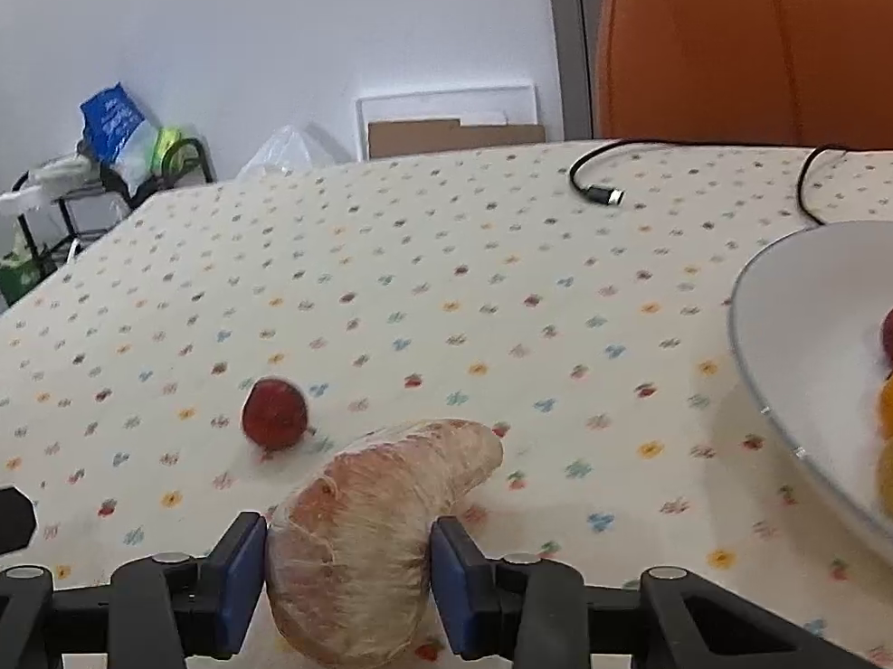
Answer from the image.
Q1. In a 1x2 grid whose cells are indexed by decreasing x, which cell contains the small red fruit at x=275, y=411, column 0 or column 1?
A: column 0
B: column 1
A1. B

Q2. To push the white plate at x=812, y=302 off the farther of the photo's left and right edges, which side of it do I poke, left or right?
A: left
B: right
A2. B

